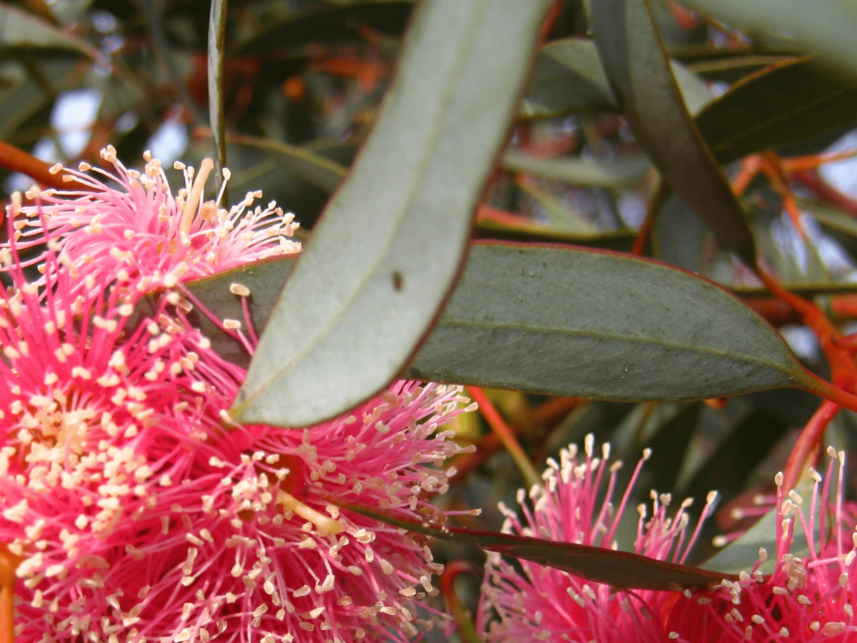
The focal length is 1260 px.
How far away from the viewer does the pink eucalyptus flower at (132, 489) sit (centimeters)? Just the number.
10.5

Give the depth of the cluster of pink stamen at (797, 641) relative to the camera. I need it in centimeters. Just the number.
12.4

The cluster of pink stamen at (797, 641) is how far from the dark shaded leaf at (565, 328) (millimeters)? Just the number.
41

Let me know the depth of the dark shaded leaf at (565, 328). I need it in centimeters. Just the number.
11.0

